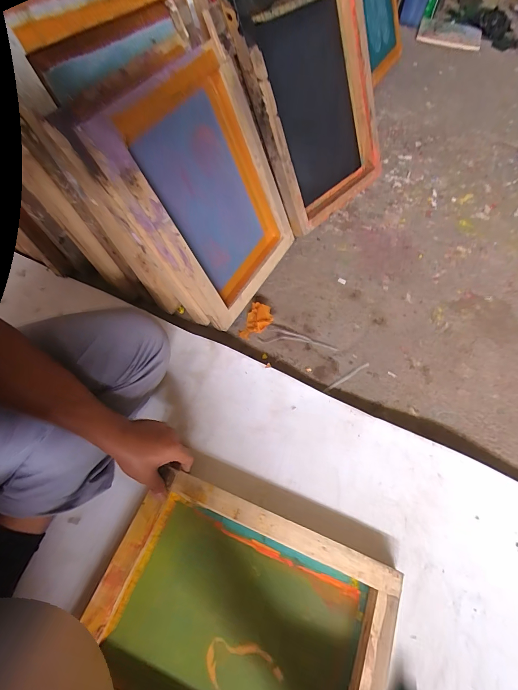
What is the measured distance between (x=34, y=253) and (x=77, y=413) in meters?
0.474

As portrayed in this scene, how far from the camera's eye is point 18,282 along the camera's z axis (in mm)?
720

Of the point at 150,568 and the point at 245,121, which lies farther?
the point at 245,121

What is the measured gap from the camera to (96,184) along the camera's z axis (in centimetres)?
47.9

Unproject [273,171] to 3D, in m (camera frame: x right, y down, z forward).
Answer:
(0.033, -0.379, 0.698)

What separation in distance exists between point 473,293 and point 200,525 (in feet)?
2.552

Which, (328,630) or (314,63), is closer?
(328,630)

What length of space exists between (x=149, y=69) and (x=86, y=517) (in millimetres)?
707

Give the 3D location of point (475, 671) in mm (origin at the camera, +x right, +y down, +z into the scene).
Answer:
(312, 471, 461)

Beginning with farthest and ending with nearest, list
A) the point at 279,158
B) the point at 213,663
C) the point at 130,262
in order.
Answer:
the point at 279,158, the point at 130,262, the point at 213,663

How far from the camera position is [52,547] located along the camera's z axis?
0.514m

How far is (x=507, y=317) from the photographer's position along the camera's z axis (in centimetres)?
74.3

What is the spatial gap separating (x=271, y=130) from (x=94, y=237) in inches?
16.43

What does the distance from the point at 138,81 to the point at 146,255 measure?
0.815 ft

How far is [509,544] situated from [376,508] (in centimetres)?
21.9

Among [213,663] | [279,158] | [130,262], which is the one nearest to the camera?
[213,663]

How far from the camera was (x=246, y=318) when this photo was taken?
713 mm

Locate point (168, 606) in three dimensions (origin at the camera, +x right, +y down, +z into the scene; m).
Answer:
(-0.137, 0.396, 0.482)

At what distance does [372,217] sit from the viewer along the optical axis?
863 millimetres

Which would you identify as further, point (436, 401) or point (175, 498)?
point (436, 401)

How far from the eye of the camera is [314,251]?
81.4cm

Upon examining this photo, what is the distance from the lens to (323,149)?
0.952m

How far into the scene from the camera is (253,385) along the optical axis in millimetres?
638
